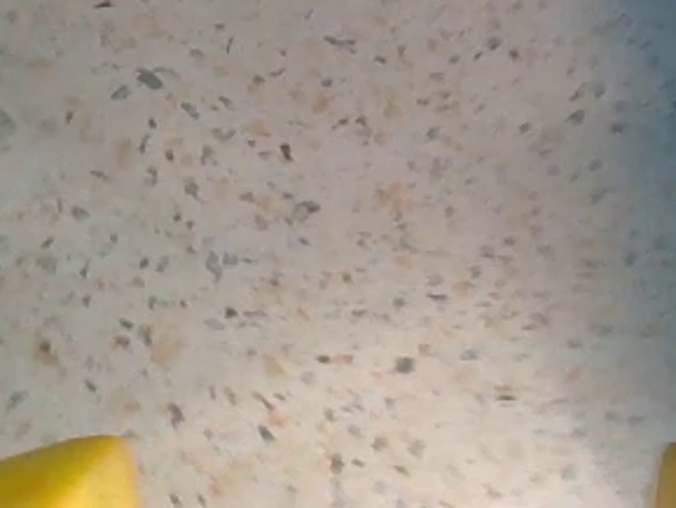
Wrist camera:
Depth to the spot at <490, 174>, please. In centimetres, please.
19.7

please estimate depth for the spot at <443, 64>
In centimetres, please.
19.4

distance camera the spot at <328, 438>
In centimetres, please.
17.8

